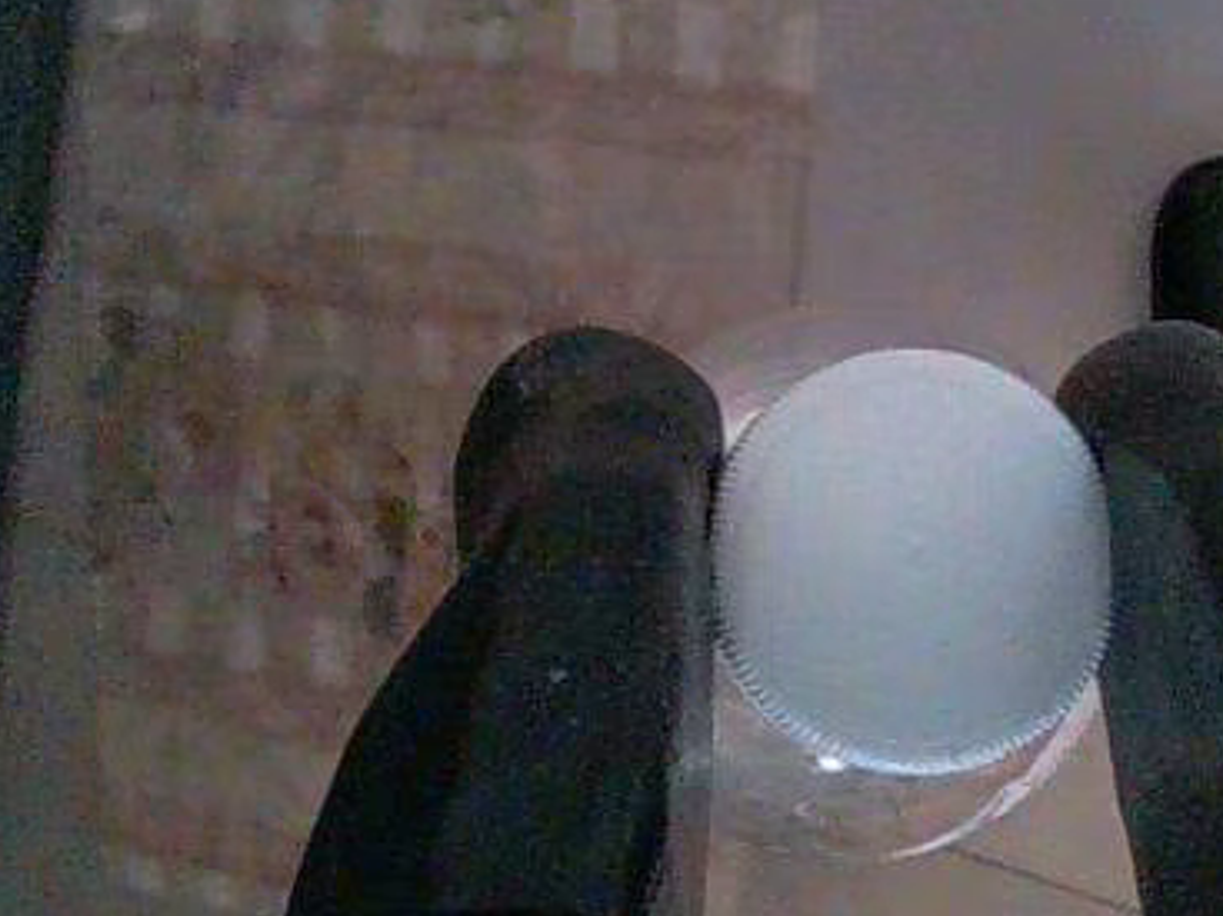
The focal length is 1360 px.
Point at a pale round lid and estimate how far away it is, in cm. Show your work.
Pixel: (911, 517)
Edge pixels: (911, 351), (911, 771)
Apparent span = 771 − 351 = 420 px
Real span ≈ 2.8 cm
Depth = focal length × real span ÷ apparent span = 1360 × 2.8 ÷ 420 = 9.1 cm
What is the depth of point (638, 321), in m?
0.686
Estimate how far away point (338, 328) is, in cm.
72.1
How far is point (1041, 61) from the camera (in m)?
0.623
